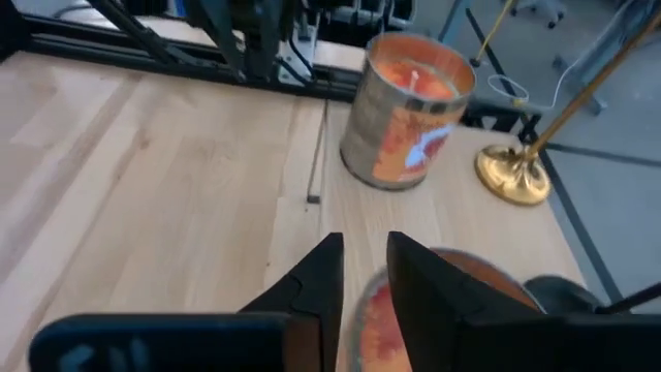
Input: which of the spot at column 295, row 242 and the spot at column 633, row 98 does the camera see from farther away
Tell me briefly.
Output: Farther: the spot at column 633, row 98
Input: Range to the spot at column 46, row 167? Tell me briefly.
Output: About 39.0 cm from the camera.
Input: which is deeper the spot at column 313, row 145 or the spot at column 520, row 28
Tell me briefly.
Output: Farther: the spot at column 520, row 28
